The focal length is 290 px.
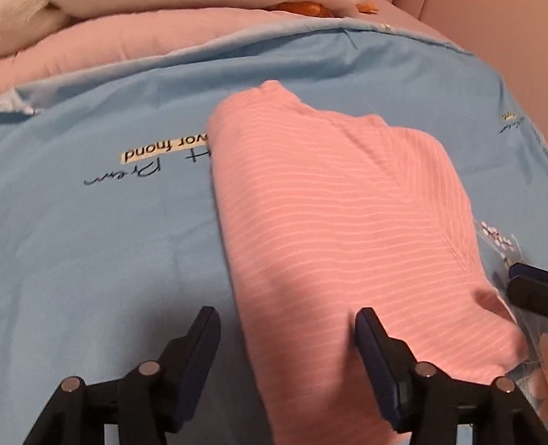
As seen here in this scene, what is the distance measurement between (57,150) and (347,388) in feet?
0.84

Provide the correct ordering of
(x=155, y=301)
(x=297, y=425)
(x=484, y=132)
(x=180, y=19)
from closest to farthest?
(x=297, y=425) → (x=155, y=301) → (x=180, y=19) → (x=484, y=132)

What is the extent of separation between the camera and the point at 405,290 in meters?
0.13

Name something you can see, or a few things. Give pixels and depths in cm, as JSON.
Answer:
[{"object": "blue bedsheet", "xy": [57, 239], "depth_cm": 13.6}, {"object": "pink striped garment", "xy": [337, 244], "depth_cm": 13.2}, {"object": "pink pillow", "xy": [113, 43], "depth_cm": 22.0}]

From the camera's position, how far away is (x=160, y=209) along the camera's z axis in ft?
0.53

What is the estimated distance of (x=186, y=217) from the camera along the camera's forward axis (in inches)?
6.30

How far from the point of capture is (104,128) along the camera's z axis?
0.20 m

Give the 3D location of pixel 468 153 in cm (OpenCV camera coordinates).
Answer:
(22.3, -8.5, 26.7)

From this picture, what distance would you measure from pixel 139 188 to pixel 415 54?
408 millimetres

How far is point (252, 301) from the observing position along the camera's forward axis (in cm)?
12.4

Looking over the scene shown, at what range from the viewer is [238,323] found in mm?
130

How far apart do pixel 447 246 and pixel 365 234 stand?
0.06 meters

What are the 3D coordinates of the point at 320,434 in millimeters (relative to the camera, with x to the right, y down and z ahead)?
(17, 82, 87)

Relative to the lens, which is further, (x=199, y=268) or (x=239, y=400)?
(x=199, y=268)

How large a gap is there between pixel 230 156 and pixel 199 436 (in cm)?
15.0

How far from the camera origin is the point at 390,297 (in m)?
0.12

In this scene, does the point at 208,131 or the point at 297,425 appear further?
the point at 208,131

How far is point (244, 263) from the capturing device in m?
0.13
